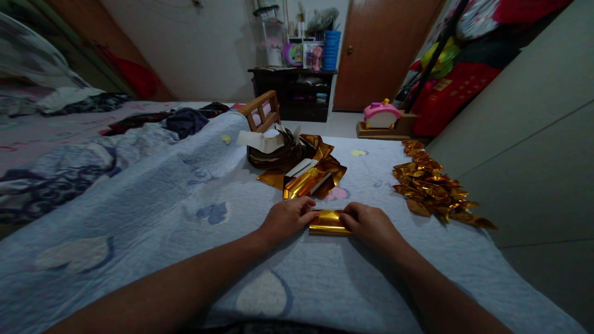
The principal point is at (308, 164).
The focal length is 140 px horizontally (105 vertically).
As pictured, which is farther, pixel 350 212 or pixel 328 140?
pixel 328 140

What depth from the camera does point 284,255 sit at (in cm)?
25.9

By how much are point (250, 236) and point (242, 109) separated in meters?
0.66

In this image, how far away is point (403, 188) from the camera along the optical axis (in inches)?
14.77

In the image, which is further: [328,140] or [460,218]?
[328,140]

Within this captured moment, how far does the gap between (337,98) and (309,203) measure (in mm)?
2392

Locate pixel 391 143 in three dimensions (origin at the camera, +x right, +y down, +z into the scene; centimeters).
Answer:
(32.5, -10.9, 56.7)

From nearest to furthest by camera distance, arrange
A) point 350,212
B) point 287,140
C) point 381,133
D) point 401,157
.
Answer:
point 350,212
point 287,140
point 401,157
point 381,133

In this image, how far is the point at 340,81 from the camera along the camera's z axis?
76.97 inches

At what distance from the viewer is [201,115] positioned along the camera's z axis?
0.54 m

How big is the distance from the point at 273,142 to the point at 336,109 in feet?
7.41

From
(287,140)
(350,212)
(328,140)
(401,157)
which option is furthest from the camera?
(328,140)

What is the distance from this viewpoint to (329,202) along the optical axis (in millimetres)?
351

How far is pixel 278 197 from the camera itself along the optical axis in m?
0.36

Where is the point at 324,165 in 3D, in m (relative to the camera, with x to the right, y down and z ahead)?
(0.046, 0.004, 0.437)

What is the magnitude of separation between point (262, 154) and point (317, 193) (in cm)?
20.9

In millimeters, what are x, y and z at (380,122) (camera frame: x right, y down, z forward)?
(510, -400, 1037)

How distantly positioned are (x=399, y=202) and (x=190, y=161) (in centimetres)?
57.1

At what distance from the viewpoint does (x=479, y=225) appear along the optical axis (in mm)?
305

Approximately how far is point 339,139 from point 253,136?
344 millimetres

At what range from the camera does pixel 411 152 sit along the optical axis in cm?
50.8

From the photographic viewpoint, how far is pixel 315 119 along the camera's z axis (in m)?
1.91
